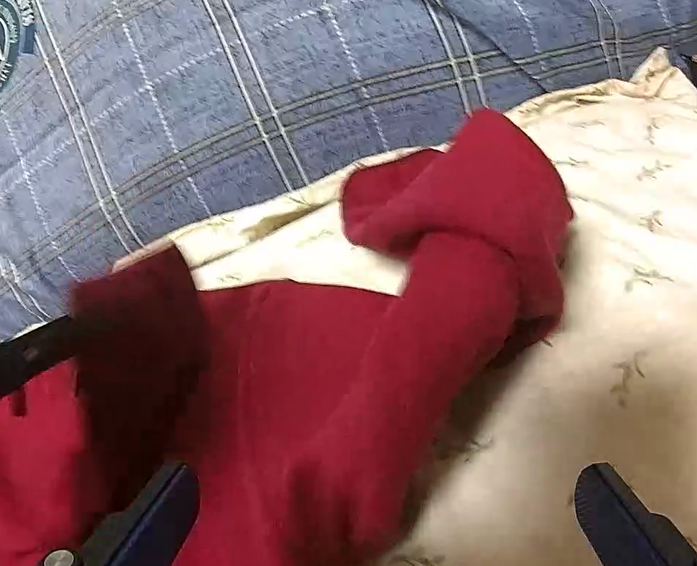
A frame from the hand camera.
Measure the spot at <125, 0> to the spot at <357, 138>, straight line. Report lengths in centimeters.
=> 24.6 centimeters
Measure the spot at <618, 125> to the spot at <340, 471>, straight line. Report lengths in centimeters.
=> 30.0 centimeters
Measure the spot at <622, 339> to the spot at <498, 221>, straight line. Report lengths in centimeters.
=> 8.1 centimeters
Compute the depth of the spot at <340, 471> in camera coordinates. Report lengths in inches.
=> 5.1 inches
